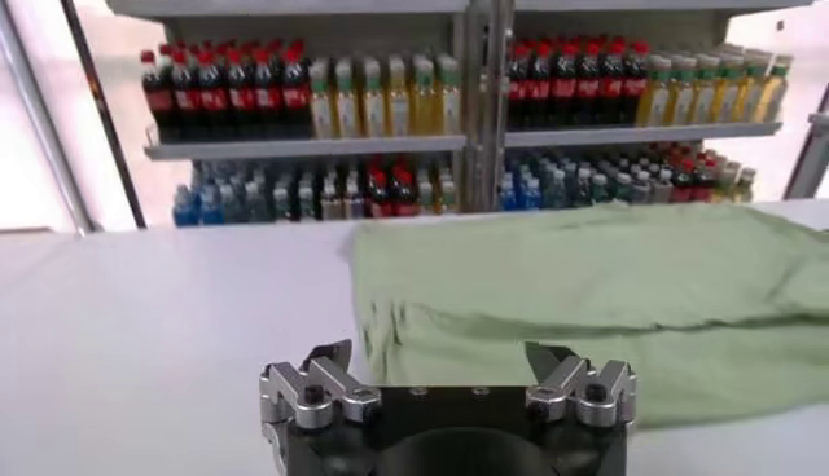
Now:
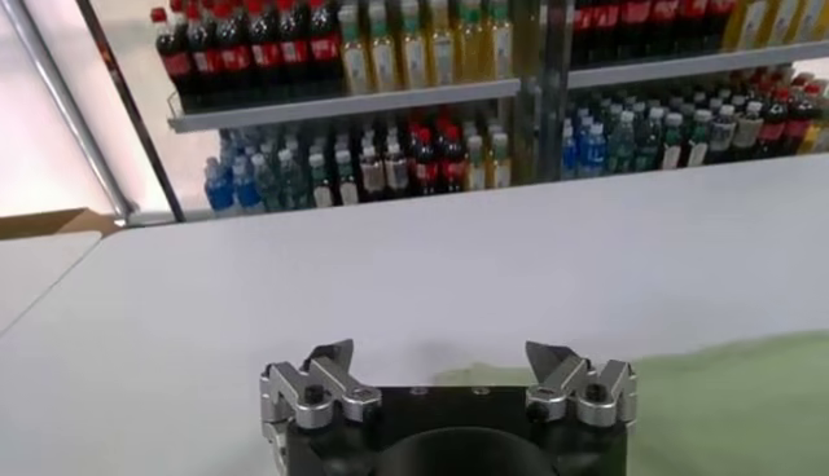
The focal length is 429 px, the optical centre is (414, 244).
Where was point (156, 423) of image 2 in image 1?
[111, 361]
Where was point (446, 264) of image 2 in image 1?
[356, 267]
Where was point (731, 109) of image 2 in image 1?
[647, 174]
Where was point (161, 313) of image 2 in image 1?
[123, 291]
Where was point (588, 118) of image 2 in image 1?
[527, 173]
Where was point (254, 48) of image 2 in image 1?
[231, 92]
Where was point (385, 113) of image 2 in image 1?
[347, 157]
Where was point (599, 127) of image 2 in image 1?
[535, 182]
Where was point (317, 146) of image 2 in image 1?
[283, 182]
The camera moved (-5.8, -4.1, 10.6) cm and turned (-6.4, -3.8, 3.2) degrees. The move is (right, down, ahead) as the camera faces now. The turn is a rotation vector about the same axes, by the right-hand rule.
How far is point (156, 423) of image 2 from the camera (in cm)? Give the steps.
Same point in image 1: (111, 361)
Lens distortion: small
Corrected for the turn = (111, 361) rotated by (6.4, 3.8, -3.2) degrees = (164, 322)
Disparity in y = 322 - 423 = -101 px
Pixels from centre = 322 - 244 = 78 px
Depth = (focal length · move down - pixels from centre · move ahead) / disparity = (429 · (-4.1) - 78 · 10.6) / (-101) = (-1758.9 - 826.8) / (-101) = -2585.7 / (-101) = 25.6 cm
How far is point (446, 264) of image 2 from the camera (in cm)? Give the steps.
Same point in image 1: (356, 267)
Lens distortion: small
Corrected for the turn = (356, 267) rotated by (6.4, 3.8, -3.2) degrees = (385, 221)
Disparity in x = 385 - 446 = -61 px
Pixels from centre = 385 - 414 = -29 px
Depth = (focal length · move right - pixels from centre · move ahead) / disparity = (429 · (-5.8) - (-29) · 10.6) / (-61) = (-2488.2 - (-307.4)) / (-61) = -2180.8 / (-61) = 35.8 cm
